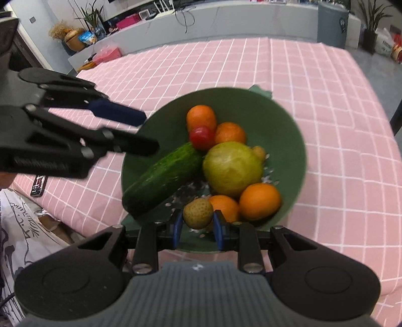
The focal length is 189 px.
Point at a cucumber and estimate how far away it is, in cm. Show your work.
Position in the image: (163, 177)
Endpoints: (152, 165), (172, 194)
Apparent size = √((172 − 152)² + (194 − 165)²) = 35 px
True size ≈ 3.6 cm
Depth = focal length × true size ÷ apparent size = 189 × 3.6 ÷ 35 = 19.4 cm
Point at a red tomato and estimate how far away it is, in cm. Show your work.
Position in the image: (202, 137)
Endpoints: (189, 138), (214, 138)
Apparent size = 214 − 189 = 25 px
True size ≈ 2.9 cm
Depth = focal length × true size ÷ apparent size = 189 × 2.9 ÷ 25 = 21.9 cm
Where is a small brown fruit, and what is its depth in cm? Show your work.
Position in the image: (197, 213)
Endpoints: (191, 201), (205, 227)
Apparent size = √((205 − 191)² + (227 − 201)²) = 30 px
True size ≈ 2.3 cm
Depth = focal length × true size ÷ apparent size = 189 × 2.3 ÷ 30 = 14.5 cm
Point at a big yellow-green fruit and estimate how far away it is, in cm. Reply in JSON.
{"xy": [232, 168], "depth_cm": 19.3}
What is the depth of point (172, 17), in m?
1.30
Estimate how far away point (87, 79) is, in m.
0.64
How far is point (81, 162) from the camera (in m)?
0.10
